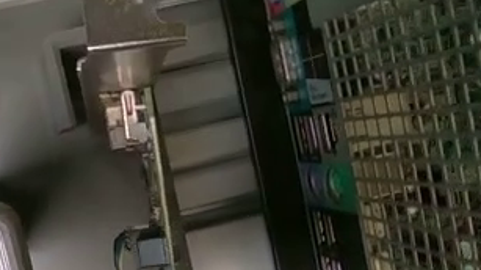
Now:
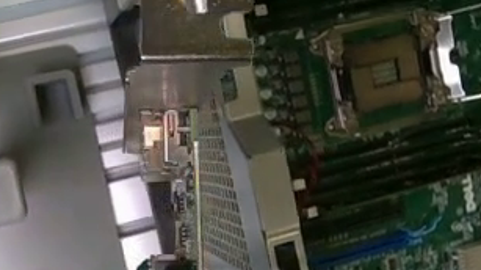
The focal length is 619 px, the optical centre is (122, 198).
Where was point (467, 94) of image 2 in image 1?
out of view
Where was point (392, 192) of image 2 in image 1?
out of view
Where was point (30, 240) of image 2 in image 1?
out of view
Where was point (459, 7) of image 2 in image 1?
out of view
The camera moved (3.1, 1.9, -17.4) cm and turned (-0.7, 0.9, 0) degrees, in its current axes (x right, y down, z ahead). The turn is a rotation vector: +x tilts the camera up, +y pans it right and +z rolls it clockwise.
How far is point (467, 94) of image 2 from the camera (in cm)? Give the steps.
Match in image 1: out of view, so can't triangulate
Depth ≈ 43.6 cm
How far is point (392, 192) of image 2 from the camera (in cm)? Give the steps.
Match in image 1: out of view, so can't triangulate
Depth ≈ 42.9 cm
